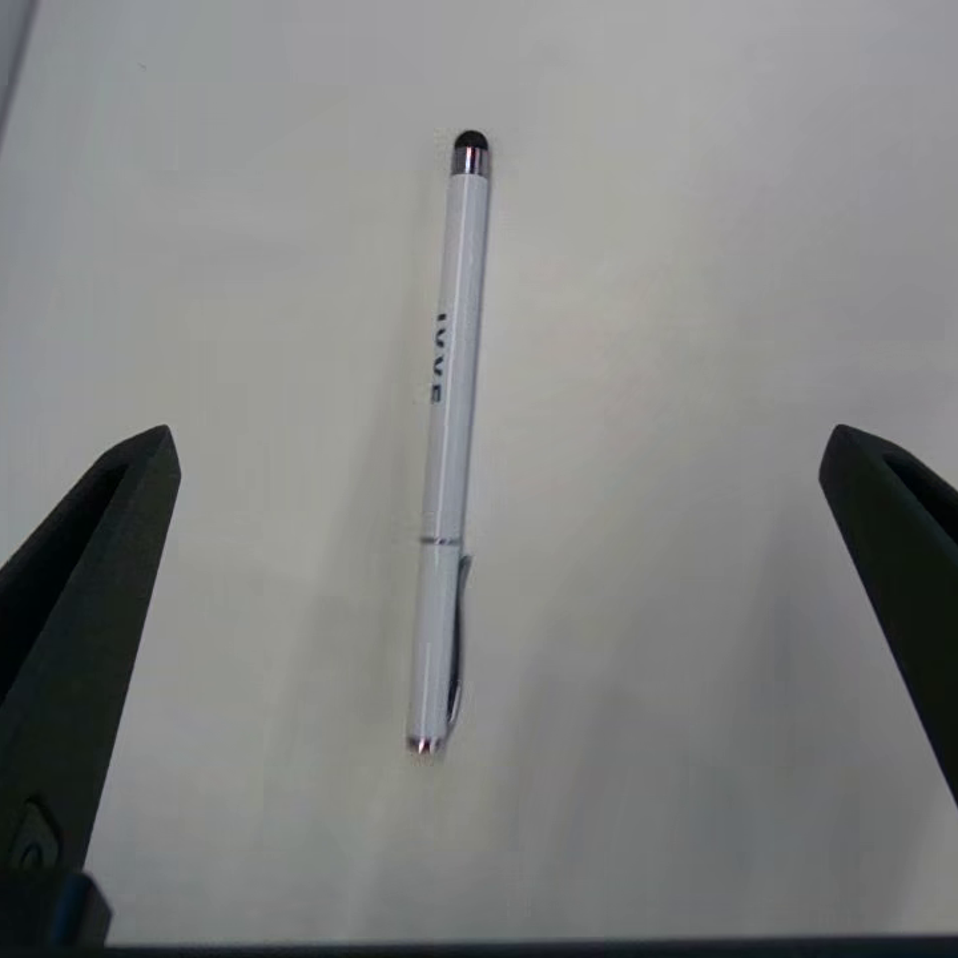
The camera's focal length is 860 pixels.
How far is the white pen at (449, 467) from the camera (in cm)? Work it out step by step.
Actual span ≈ 14.3 cm
Edge pixels: (430, 755), (473, 131)
Span in pixels = √((473 − 430)² + (755 − 131)²) = 625 px
Depth = focal length × actual span / span in pixels = 860 × 14.3 / 625 = 19.7 cm
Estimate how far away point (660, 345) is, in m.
0.19
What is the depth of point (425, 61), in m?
0.20
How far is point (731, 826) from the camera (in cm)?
18.6
